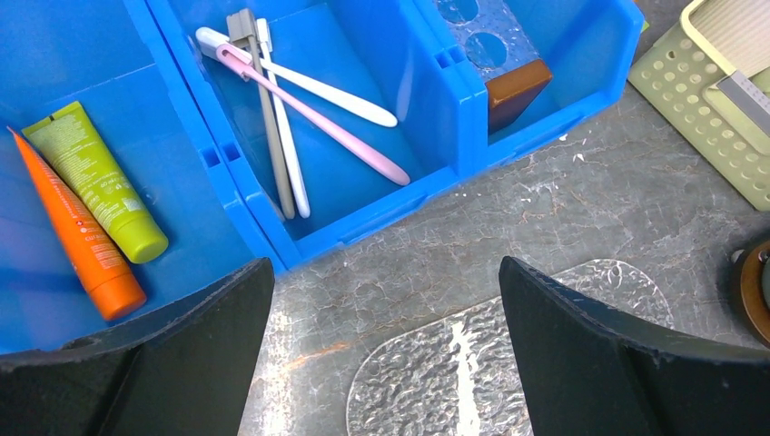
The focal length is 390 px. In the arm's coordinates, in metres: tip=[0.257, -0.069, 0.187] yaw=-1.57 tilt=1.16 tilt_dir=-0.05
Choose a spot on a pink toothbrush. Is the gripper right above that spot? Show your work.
Pink toothbrush: at (319, 119)
Going straight down, the gripper lands at: (362, 300)
Gap right in the image ≈ -0.038 m
Gap up in the image ≈ 0.145 m
Image right, in the arm's axes = (cos(yaw), sin(yaw)) = (cos(-1.57), sin(-1.57)) = (0.001, -1.000)
Image up, in the arm's axes = (-sin(yaw), cos(yaw)) = (1.000, 0.001)
Move = gap right × image right + gap up × image up = -0.038 × (0.001, -1.000) + 0.145 × (1.000, 0.001) = (0.145, 0.038) m
New position = tip + move = (0.257, -0.069) + (0.145, 0.038) = (0.402, -0.031) m
Distance to move = √(0.145² + 0.038²) = 0.150 m
Lined up (within 0.02 m)? 0.150 ≥ 0.02, so no
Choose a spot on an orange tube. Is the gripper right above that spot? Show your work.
Orange tube: at (77, 236)
Going straight down, the gripper lands at: (362, 300)
Gap right in the image ≈ -0.200 m
Gap up in the image ≈ 0.041 m
Image right, in the arm's axes = (cos(yaw), sin(yaw)) = (cos(-1.57), sin(-1.57)) = (0.001, -1.000)
Image up, in the arm's axes = (-sin(yaw), cos(yaw)) = (1.000, 0.001)
Move = gap right × image right + gap up × image up = -0.200 × (0.001, -1.000) + 0.041 × (1.000, 0.001) = (0.041, 0.200) m
New position = tip + move = (0.257, -0.069) + (0.041, 0.200) = (0.298, 0.131) m
Distance to move = √(0.041² + 0.200²) = 0.204 m
Lined up (within 0.02 m)? 0.204 ≥ 0.02, so no
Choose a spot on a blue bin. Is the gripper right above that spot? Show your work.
Blue bin: at (238, 177)
Going straight down, the gripper lands at: (362, 300)
Gap right in the image ≈ -0.074 m
Gap up in the image ≈ 0.059 m
Image right, in the arm's axes = (cos(yaw), sin(yaw)) = (cos(-1.57), sin(-1.57)) = (0.001, -1.000)
Image up, in the arm's axes = (-sin(yaw), cos(yaw)) = (1.000, 0.001)
Move = gap right × image right + gap up × image up = -0.074 × (0.001, -1.000) + 0.059 × (1.000, 0.001) = (0.059, 0.074) m
New position = tip + move = (0.257, -0.069) + (0.059, 0.074) = (0.316, 0.005) m
Distance to move = √(0.059² + 0.074²) = 0.095 m
Lined up (within 0.02 m)? 0.095 ≥ 0.02, so no
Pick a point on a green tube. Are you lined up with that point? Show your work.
Green tube: at (94, 177)
Going straight down, the gripper lands at: (362, 300)
Gap right in the image ≈ -0.202 m
Gap up in the image ≈ 0.088 m
Image right, in the arm's axes = (cos(yaw), sin(yaw)) = (cos(-1.57), sin(-1.57)) = (0.001, -1.000)
Image up, in the arm's axes = (-sin(yaw), cos(yaw)) = (1.000, 0.001)
Move = gap right × image right + gap up × image up = -0.202 × (0.001, -1.000) + 0.088 × (1.000, 0.001) = (0.088, 0.202) m
New position = tip + move = (0.257, -0.069) + (0.088, 0.202) = (0.345, 0.133) m
Distance to move = √(0.088² + 0.202²) = 0.220 m
Lined up (within 0.02 m)? 0.220 ≥ 0.02, so no
